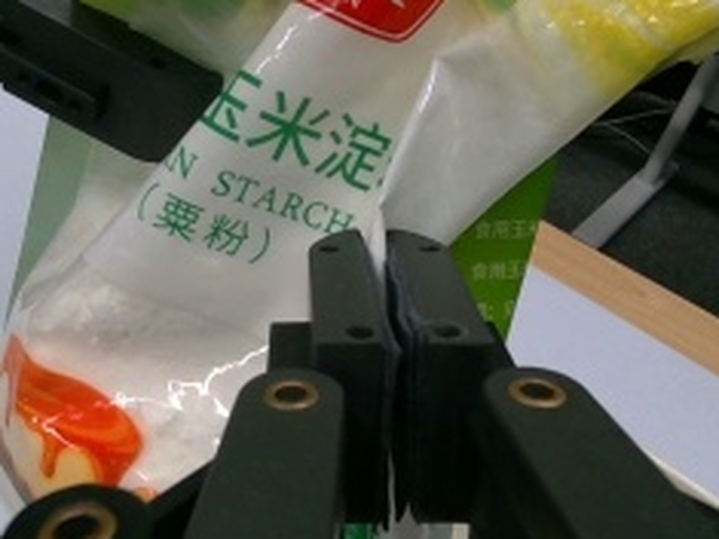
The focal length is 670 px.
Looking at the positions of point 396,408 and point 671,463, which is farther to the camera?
point 671,463

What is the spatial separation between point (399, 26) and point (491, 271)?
0.059 meters

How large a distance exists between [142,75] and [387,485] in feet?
0.283

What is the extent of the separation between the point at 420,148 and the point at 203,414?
2.17 inches

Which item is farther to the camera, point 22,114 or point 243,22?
point 22,114

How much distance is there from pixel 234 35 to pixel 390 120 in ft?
0.144

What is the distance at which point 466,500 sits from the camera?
79 mm

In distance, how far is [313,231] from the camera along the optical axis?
0.112 m

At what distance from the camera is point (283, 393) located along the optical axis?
70mm

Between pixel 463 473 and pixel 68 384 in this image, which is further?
pixel 68 384

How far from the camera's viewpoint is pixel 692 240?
157.3 centimetres

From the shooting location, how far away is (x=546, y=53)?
0.346 ft

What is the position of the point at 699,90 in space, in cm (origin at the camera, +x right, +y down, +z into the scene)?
(77.3, -41.0, 154.6)

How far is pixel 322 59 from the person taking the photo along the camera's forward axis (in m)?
0.099

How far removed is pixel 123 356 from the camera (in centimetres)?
11.2

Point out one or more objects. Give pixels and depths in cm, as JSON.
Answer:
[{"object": "white pouch", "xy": [283, 252], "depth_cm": 11.2}]

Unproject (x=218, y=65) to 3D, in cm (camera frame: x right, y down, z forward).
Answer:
(-2.9, -4.1, 13.2)

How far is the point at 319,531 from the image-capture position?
0.170 feet
